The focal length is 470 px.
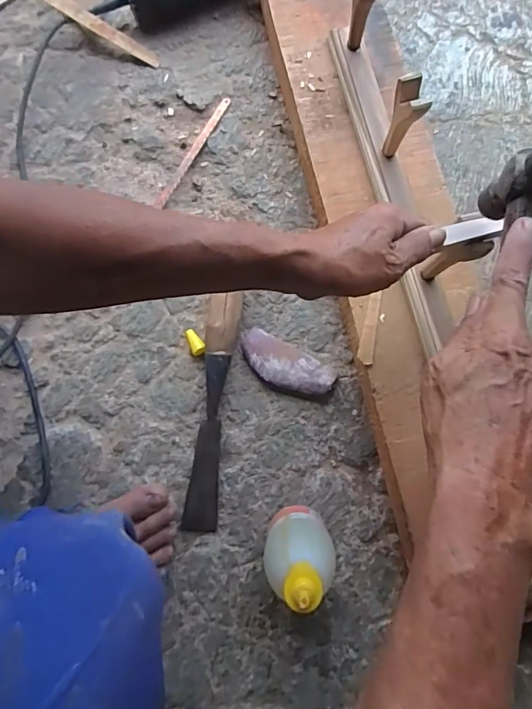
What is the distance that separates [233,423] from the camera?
1.881 ft

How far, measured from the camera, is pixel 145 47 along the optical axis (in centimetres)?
63.0

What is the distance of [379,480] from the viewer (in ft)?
1.84

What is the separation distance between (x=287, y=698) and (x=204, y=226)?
0.49m

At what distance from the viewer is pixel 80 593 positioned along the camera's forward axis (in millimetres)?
194

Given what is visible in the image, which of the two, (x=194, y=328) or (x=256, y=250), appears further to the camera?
(x=194, y=328)

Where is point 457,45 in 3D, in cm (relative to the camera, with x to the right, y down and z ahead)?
(28.1, -45.3, 61.8)

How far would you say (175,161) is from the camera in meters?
0.62

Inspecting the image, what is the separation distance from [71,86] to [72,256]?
494 millimetres

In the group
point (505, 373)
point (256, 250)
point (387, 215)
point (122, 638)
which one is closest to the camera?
point (122, 638)

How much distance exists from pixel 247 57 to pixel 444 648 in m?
0.69

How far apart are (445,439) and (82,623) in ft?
0.60

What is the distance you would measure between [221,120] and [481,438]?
1.789 ft

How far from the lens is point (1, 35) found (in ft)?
2.12

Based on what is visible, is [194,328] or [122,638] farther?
[194,328]

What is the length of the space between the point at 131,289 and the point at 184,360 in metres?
0.27

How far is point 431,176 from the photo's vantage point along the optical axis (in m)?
0.53

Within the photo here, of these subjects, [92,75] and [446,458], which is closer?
[446,458]

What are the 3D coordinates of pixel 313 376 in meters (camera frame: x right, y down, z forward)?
(0.057, 0.020, 0.557)

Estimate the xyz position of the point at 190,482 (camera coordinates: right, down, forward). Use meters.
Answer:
(-0.082, 0.135, 0.562)

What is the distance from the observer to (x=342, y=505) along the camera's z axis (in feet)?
1.84

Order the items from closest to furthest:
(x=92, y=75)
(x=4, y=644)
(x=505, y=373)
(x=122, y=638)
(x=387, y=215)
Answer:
(x=4, y=644) → (x=122, y=638) → (x=505, y=373) → (x=387, y=215) → (x=92, y=75)

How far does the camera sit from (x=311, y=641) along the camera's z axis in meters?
0.54
